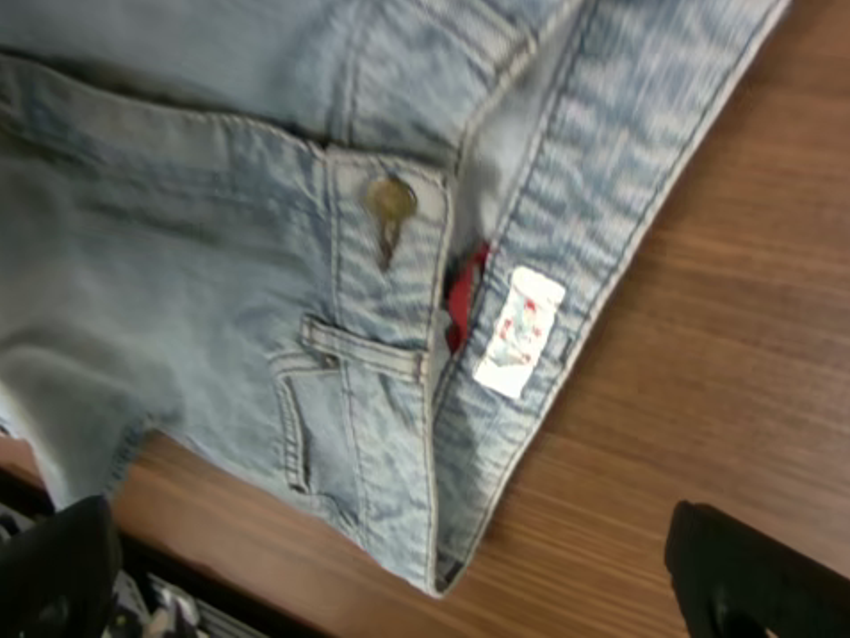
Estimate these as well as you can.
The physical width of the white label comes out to 1.9 cm.
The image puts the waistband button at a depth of 18.9 cm.
